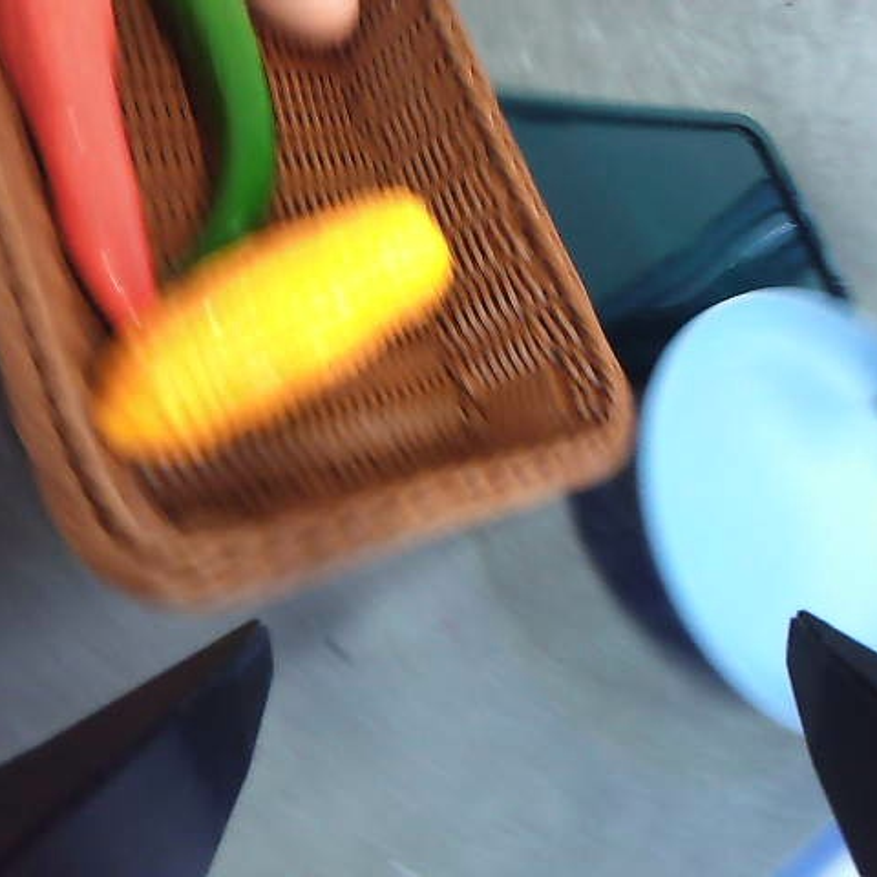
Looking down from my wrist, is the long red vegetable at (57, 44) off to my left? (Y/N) Y
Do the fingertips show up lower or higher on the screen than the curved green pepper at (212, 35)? lower
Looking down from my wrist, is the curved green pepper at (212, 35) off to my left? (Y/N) Y
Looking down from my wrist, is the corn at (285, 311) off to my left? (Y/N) Y
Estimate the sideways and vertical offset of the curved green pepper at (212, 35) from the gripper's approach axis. left: 12.0 cm, up: 10.3 cm
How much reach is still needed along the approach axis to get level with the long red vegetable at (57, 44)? 18.8 cm
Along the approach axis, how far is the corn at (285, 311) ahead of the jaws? 15.7 cm
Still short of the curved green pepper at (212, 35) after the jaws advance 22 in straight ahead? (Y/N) N
